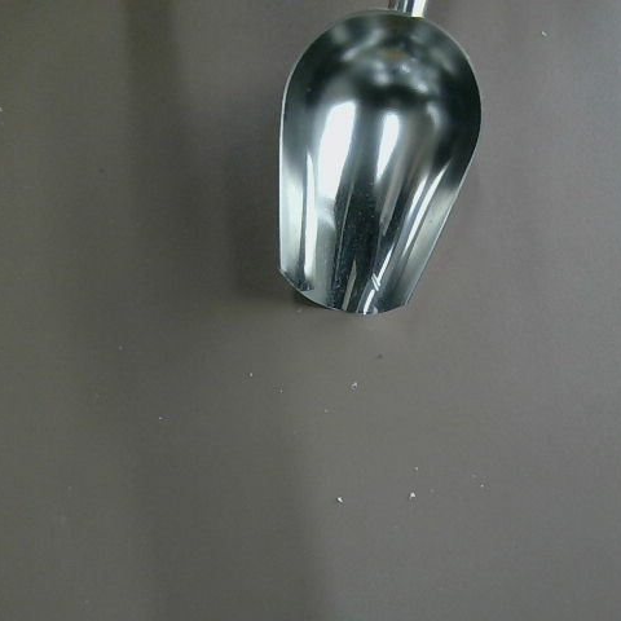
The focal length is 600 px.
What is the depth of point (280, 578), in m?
0.326
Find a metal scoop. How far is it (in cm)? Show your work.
Location: (375, 170)
Endpoints: (278, 157), (471, 157)
Size in pixels = 471 − 278 = 193 px
True size ≈ 9.6 cm
Depth = focal length × true size ÷ size in pixels = 600 × 9.6 ÷ 193 = 29.8 cm
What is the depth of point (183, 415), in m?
0.327
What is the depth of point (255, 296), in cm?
32.9
